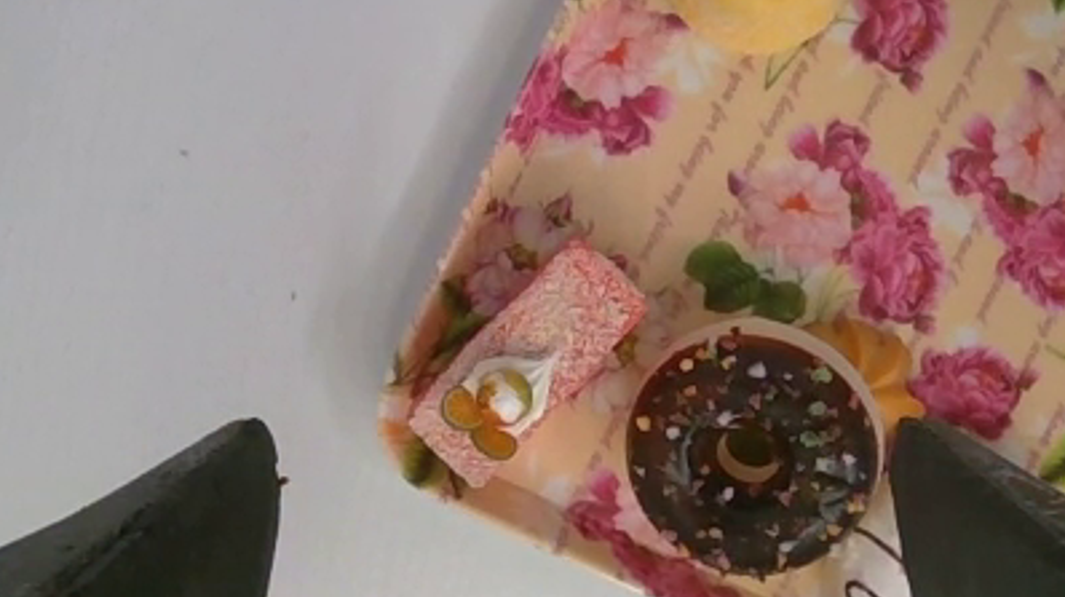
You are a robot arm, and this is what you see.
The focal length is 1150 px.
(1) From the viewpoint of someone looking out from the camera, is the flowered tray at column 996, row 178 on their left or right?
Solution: Right.
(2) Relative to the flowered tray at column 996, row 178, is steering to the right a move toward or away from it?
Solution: Toward.
